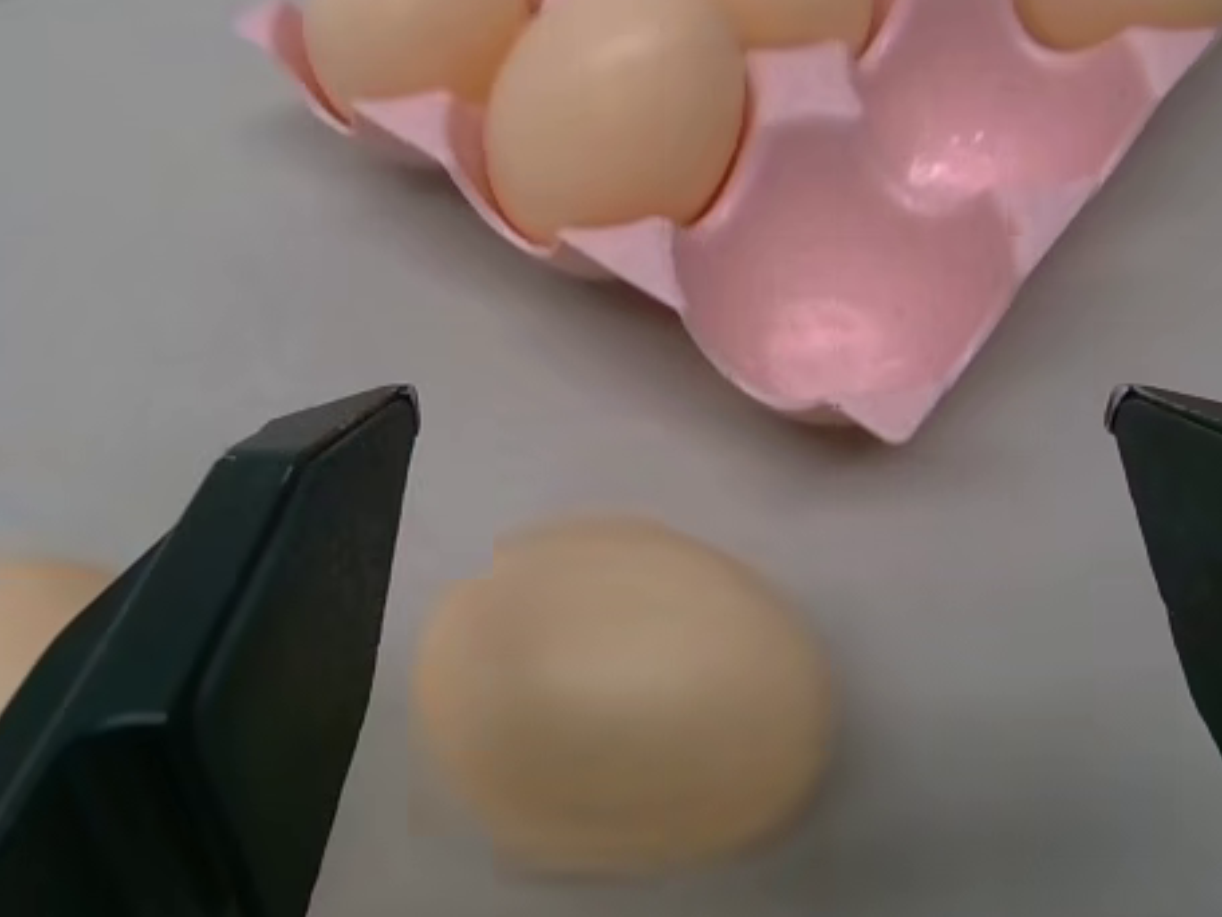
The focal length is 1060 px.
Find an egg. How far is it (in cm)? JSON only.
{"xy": [625, 706], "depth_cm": 11.0}
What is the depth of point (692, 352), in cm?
17.8
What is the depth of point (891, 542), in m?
0.156
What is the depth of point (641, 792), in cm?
11.0
